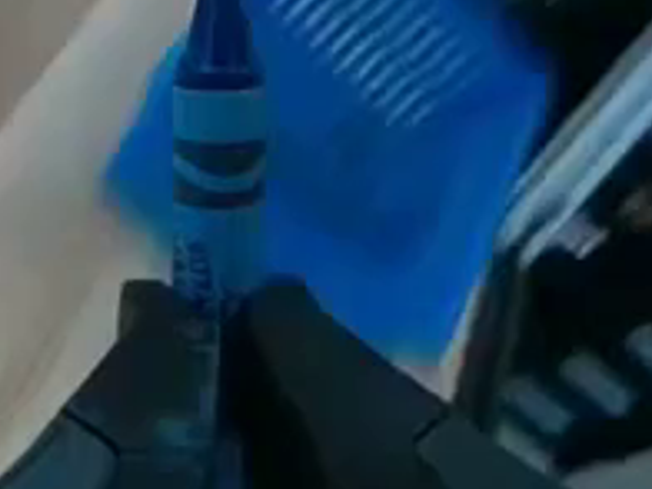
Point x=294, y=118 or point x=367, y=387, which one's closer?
Pretty sure it's point x=367, y=387.
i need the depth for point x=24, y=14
34 centimeters from the camera.
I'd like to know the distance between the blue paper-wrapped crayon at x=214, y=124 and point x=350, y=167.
About 31 centimeters apart.
